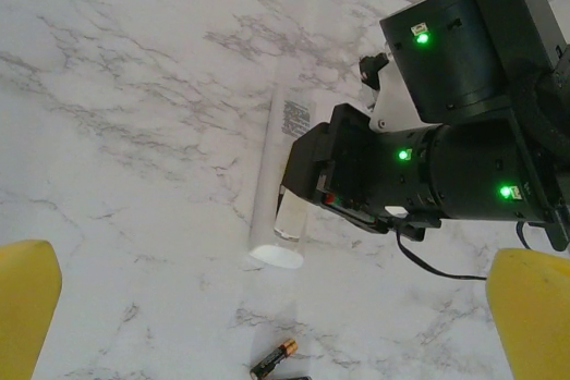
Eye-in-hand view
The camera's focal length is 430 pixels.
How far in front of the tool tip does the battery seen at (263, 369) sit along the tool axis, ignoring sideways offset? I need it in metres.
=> 0.120
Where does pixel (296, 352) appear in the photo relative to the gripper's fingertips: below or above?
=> below
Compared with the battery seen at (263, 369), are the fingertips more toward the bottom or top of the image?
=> top
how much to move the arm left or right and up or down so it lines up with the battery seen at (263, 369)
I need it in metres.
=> left by 0.008, down by 0.236
